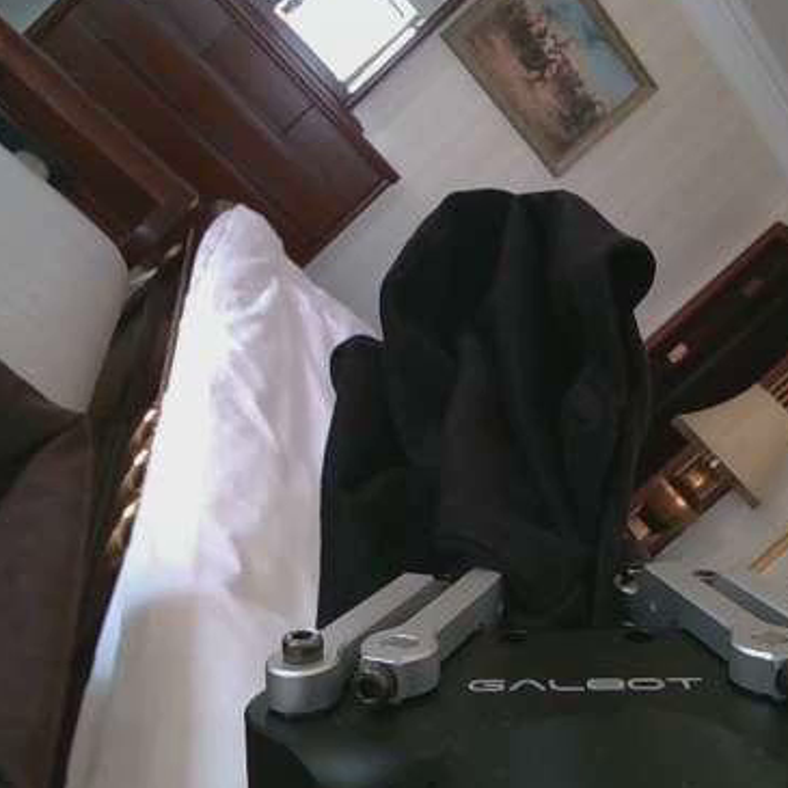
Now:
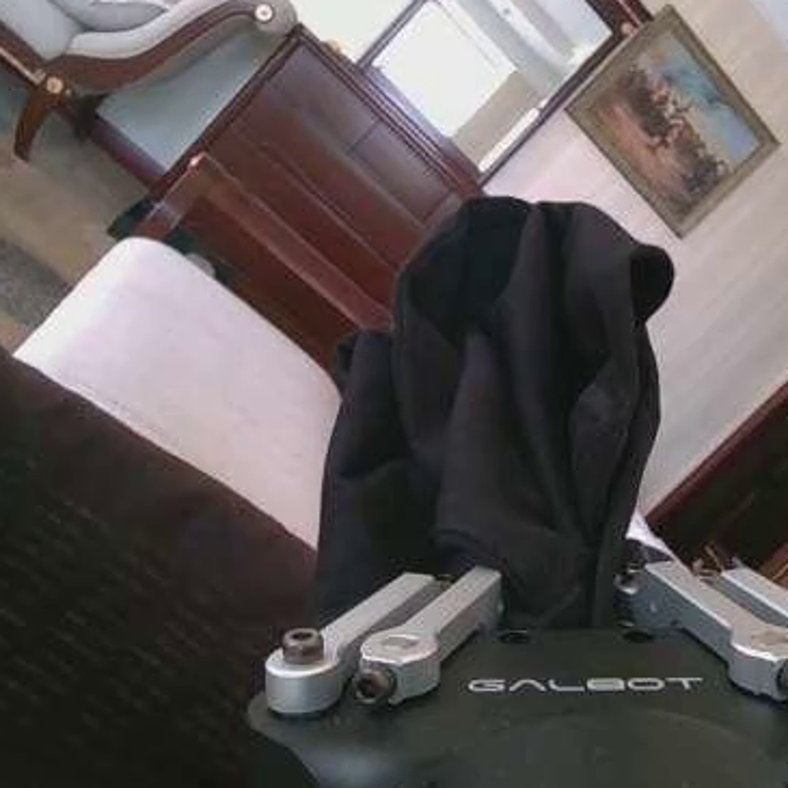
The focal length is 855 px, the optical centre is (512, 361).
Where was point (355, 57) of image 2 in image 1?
out of view
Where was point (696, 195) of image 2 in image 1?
[572, 134]
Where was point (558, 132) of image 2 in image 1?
[432, 57]
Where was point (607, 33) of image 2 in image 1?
out of view
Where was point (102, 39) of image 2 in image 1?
out of view
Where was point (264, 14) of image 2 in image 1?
out of view
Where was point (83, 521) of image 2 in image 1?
out of view
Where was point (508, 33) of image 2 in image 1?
out of view
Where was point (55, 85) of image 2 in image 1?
out of view
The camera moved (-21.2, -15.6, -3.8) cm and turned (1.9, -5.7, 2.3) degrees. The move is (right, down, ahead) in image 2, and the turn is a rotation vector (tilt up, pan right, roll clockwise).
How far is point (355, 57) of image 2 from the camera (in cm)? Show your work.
Same point in image 1: out of view, so can't triangulate
Depth by eye ≈ 327.2 cm
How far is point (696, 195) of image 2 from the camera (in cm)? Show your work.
Same point in image 1: (572, 134)
Lens distortion: small
With the camera's turn undone = (572, 134) rotated by (-1.9, 5.7, -2.3) degrees = (649, 158)
Shift in x = 649 - 696 = -47 px
Pixels from centre = 649 - 512 = 137 px
Depth = (focal length * move right - pixels from centre * move ahead) / shift = (855 * (-21.2) - 137 * (-3.8)) / (-47) = (-18126 - (-520.6)) / (-47) = -17605.4 / (-47) = 374.6 cm
